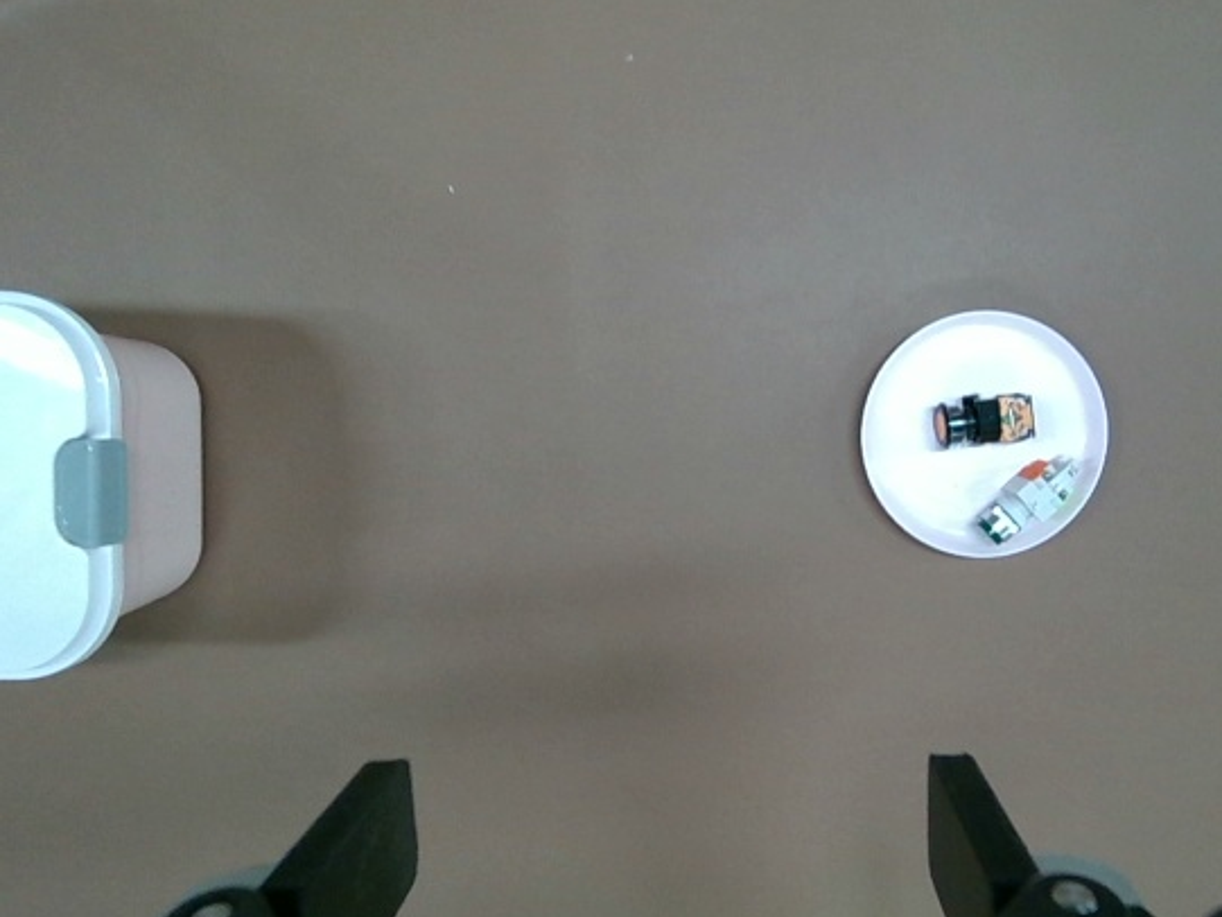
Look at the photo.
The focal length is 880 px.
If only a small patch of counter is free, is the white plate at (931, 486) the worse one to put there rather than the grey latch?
yes
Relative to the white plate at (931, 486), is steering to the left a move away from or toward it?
away from
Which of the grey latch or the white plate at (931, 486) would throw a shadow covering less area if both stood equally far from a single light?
the grey latch
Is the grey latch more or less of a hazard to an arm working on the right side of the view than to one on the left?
less
